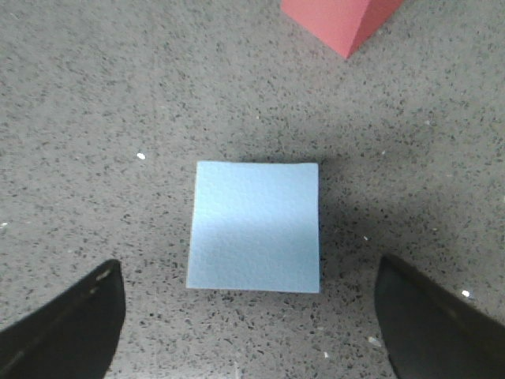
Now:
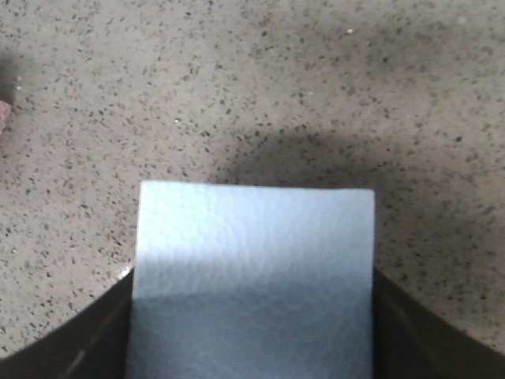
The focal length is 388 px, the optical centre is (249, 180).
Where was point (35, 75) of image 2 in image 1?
out of view
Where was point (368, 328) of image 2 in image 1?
on the gripper
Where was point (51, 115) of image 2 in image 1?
out of view
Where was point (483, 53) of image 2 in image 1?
[0, 127]
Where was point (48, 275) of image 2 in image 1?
out of view
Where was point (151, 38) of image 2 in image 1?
out of view
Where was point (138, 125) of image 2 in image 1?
out of view
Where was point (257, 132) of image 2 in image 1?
out of view
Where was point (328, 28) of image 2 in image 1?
out of view
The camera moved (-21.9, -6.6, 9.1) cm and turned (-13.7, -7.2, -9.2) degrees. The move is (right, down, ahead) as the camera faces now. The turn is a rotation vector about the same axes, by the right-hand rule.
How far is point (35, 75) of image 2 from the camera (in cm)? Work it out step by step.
In image 1: out of view, so can't triangulate
Depth by eye ≈ 19.1 cm
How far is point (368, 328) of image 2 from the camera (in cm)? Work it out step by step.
In image 1: it moves with the camera, so can't triangulate
Depth by eye ≈ 9.3 cm
